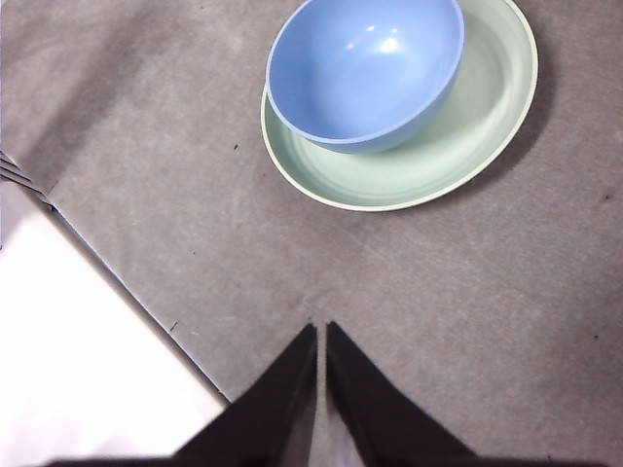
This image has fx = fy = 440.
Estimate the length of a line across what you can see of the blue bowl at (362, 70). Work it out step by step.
Physical size ~ 13.3 cm
Edges: (267, 76), (454, 76)
Size in pixels = 454 - 267 = 187 px
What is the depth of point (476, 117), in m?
0.308
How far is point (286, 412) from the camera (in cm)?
7.7
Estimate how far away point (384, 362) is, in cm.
28.4
